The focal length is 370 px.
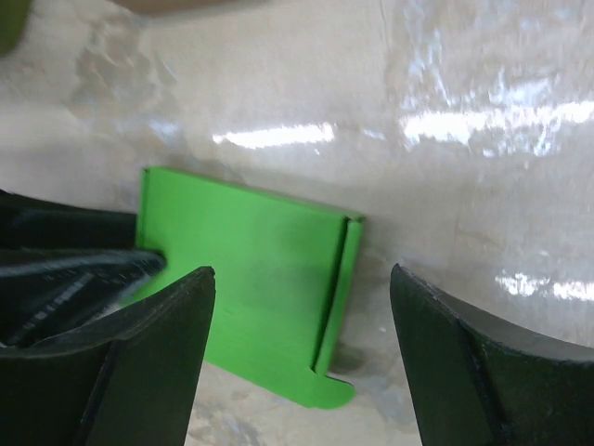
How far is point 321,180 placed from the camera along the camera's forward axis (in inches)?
7.70

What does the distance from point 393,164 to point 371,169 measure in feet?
0.035

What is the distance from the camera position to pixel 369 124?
182 mm

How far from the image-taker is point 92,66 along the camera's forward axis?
0.245m

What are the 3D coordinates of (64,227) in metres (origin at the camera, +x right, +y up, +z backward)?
(-0.138, 0.001, -0.208)

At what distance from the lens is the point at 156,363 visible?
90mm

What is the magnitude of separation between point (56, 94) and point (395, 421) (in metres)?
0.314

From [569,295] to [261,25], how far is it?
0.201m

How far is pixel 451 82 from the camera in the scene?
165 millimetres

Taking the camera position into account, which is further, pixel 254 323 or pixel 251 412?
pixel 251 412

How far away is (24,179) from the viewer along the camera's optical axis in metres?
0.289

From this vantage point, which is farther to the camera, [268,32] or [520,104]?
[268,32]

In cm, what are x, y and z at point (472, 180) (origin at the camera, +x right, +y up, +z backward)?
(7.8, 2.2, -16.8)

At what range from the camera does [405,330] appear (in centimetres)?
12.7

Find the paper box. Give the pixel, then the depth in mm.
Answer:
[241,279], 192 mm

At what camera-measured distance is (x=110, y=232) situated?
224 millimetres

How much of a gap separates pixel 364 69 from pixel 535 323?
14.5cm

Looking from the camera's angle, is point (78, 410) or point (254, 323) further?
point (254, 323)
